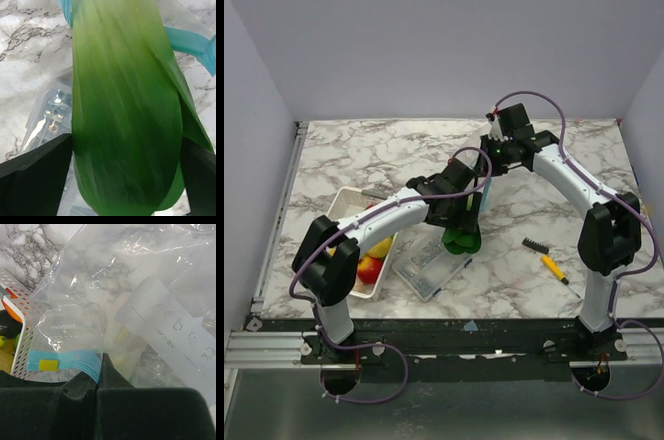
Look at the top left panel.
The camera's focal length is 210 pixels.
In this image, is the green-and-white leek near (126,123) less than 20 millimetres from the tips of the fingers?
no
